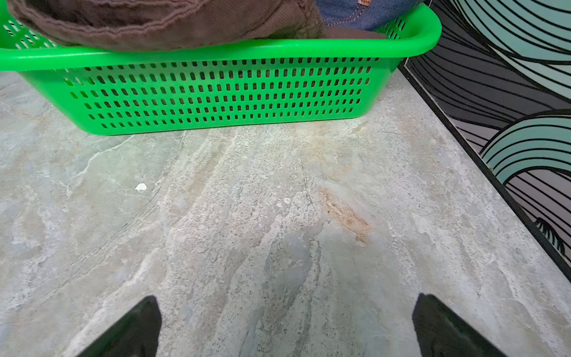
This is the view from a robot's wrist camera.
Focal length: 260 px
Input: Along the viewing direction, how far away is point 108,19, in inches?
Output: 5.3 inches
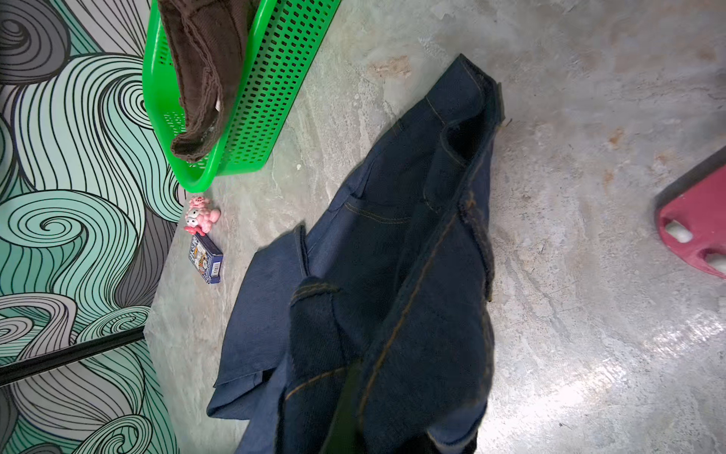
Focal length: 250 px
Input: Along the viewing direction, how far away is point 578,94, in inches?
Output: 7.3 inches
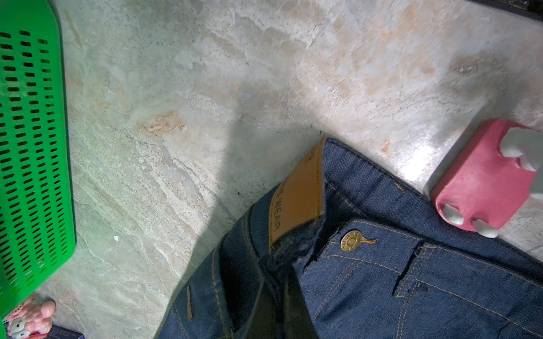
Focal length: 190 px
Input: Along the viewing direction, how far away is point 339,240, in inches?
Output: 6.7 inches
